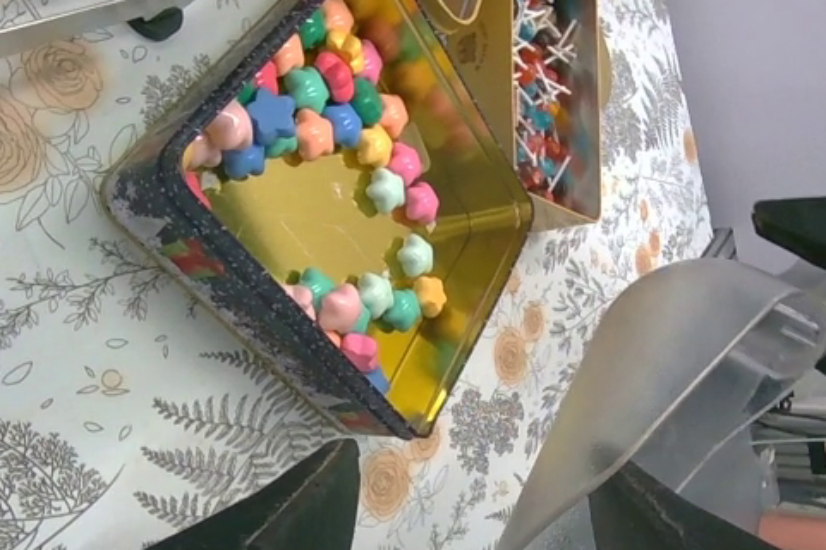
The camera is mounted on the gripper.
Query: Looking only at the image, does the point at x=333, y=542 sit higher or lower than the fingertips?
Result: lower
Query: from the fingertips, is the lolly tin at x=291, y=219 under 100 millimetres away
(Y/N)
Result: N
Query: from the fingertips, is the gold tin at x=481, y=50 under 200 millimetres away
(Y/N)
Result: N
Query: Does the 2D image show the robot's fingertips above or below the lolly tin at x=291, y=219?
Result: below
